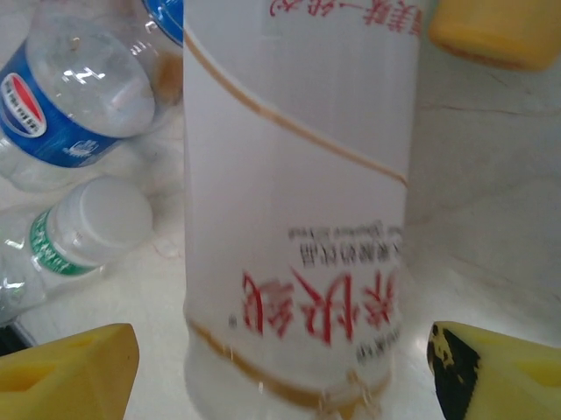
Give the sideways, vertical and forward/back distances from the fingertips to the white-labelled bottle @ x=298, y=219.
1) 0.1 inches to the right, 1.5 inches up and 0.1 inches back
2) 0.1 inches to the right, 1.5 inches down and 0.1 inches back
1
